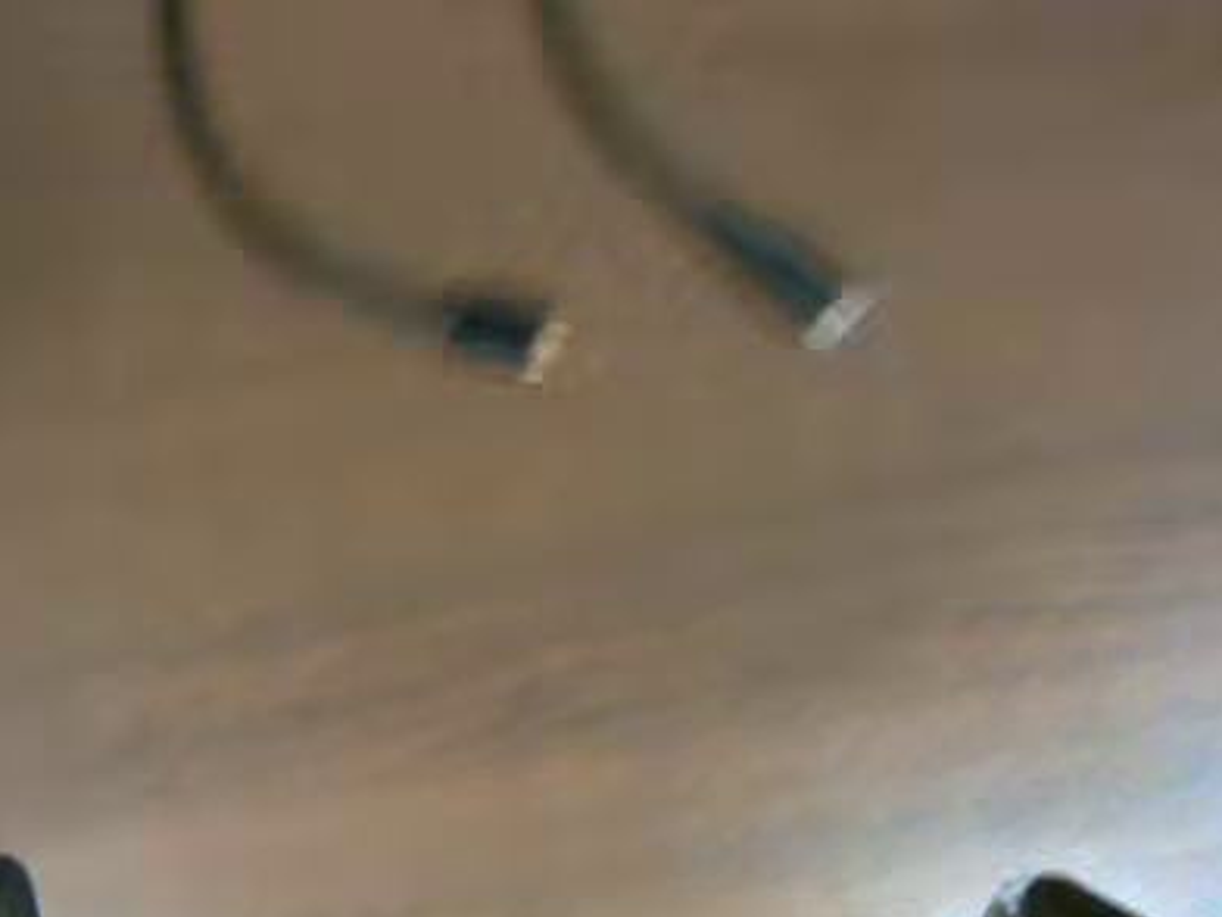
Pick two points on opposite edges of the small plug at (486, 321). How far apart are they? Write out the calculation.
True size ≈ 3.1 cm
Opposite edges: (444, 302), (555, 352)
Size in the image = √((555 - 444)² + (352 - 302)²) = 122 px
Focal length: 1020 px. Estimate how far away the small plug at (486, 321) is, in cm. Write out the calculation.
Depth = focal length · true size / size in the image = 1020 · 3.1 / 122 = 25.9 cm
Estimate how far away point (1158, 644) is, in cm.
26.9
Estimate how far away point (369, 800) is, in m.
0.26
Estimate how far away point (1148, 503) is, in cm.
26.8
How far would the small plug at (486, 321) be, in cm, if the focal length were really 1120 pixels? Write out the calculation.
Depth = focal length · true size / size in the image = 1120 · 3.1 / 122 = 28.5 cm
